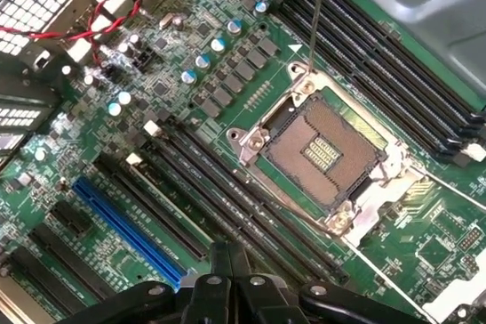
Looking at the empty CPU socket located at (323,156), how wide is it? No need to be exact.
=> 7 cm
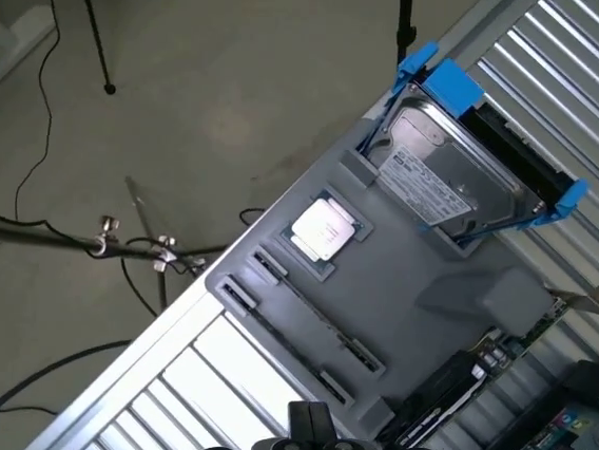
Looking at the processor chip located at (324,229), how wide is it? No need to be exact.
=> 4 cm
